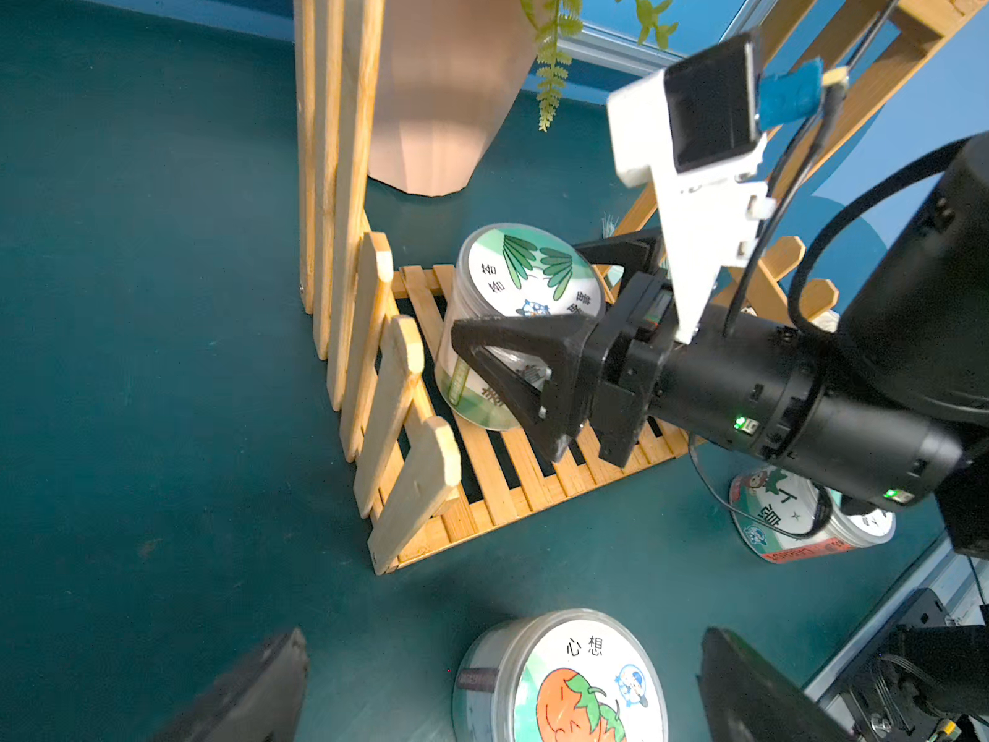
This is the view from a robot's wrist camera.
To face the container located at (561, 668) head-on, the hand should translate 27 mm right and 97 mm down.
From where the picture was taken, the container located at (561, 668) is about 188 mm away.
